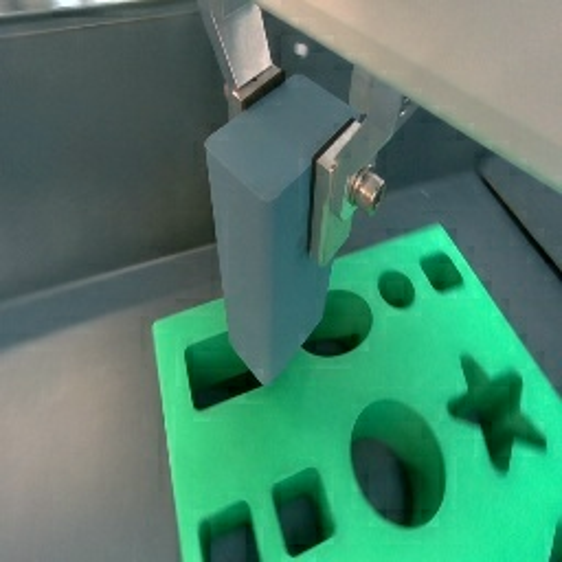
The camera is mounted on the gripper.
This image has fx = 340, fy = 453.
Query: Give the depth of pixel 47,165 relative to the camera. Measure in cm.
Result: 24.7 cm
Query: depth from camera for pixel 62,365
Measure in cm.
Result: 25.7 cm
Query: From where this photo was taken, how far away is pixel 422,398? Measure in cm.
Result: 20.5 cm
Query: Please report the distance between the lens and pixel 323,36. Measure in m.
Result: 0.084 m
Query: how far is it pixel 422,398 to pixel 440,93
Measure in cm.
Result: 16.7 cm
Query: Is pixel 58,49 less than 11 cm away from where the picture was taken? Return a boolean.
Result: false
